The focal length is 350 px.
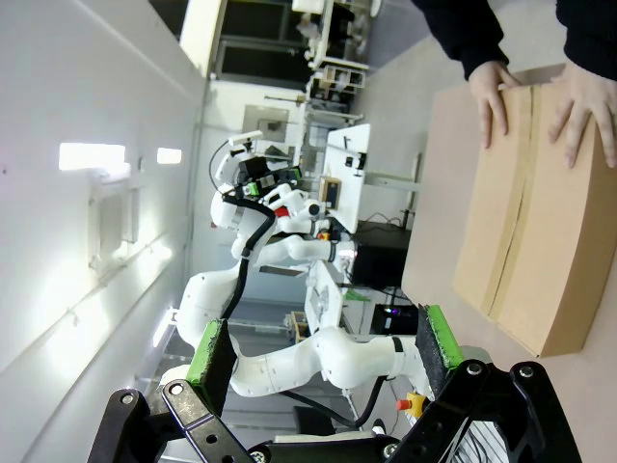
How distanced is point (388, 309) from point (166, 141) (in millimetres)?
2688

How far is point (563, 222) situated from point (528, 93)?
19.7 centimetres

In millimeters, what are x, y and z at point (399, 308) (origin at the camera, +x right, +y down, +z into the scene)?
(542, 405, 2041)

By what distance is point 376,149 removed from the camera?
11.893ft

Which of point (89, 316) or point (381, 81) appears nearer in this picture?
point (89, 316)

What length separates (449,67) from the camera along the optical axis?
2.19 metres

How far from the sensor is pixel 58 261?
1.57 m

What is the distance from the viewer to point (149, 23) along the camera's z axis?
2125 millimetres

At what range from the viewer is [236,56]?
15.510 feet

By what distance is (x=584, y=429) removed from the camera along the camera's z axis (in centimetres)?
33.1

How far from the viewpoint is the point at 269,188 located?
75.0 cm

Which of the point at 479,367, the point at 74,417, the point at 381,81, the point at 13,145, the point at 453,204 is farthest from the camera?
the point at 381,81

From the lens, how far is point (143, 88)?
7.854 feet

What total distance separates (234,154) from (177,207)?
147.92 inches

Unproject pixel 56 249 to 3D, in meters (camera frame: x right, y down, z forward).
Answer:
(-1.348, 0.047, 1.545)

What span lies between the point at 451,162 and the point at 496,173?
1.134 feet

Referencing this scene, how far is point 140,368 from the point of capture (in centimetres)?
311.7

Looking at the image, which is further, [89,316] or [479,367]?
[89,316]

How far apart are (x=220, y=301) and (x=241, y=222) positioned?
189mm

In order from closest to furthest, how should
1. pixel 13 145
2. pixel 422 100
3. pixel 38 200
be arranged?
pixel 13 145 < pixel 38 200 < pixel 422 100

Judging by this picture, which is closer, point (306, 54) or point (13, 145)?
point (13, 145)

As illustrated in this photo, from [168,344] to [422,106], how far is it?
378.6 cm

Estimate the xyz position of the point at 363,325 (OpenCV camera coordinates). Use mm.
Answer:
(513, 795, 3211)
